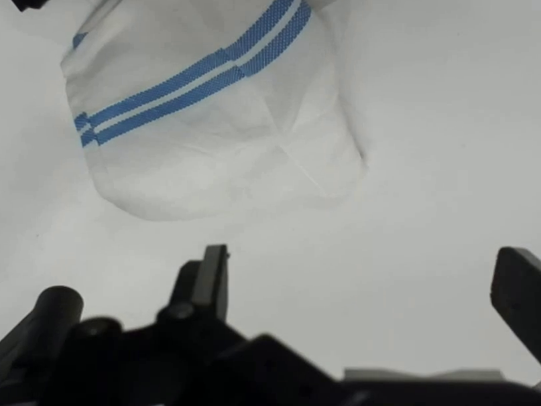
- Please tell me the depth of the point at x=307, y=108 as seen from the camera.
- About 16.5 inches
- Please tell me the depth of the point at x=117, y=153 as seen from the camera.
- About 16.1 inches
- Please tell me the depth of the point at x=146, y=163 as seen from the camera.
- About 16.5 inches
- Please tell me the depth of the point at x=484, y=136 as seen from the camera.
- About 18.2 inches
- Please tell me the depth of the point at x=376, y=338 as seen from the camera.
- About 21.7 inches
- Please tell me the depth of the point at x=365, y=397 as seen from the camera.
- About 3.2 inches
